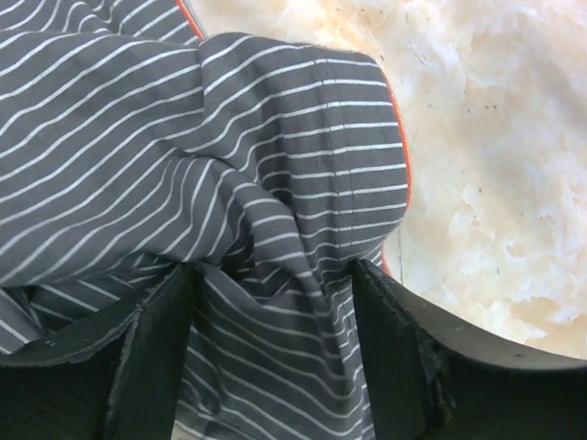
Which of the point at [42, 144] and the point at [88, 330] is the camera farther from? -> Between the point at [42, 144] and the point at [88, 330], the one lying at greater depth is the point at [42, 144].
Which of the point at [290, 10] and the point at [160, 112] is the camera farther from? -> Between the point at [290, 10] and the point at [160, 112], the one lying at greater depth is the point at [290, 10].
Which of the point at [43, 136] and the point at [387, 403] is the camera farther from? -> Between the point at [43, 136] and the point at [387, 403], the one lying at greater depth is the point at [43, 136].
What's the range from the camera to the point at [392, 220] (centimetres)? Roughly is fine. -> Looking through the camera, the point at [392, 220] is about 14 centimeters away.
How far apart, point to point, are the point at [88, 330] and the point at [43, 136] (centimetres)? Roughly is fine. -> Going straight from the point at [88, 330] to the point at [43, 136] covers 7 centimeters.
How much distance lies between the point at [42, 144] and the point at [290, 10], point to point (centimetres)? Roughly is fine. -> The straight-line distance between the point at [42, 144] and the point at [290, 10] is 13 centimeters.
